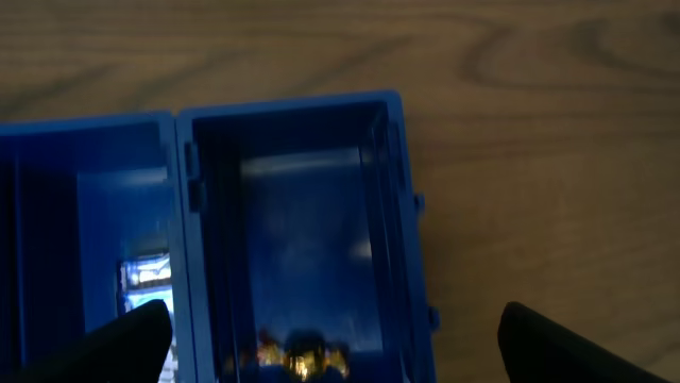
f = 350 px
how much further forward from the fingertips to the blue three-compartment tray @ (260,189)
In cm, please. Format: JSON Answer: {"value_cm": 12.8}
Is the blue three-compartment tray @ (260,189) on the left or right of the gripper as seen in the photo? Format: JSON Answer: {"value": "left"}
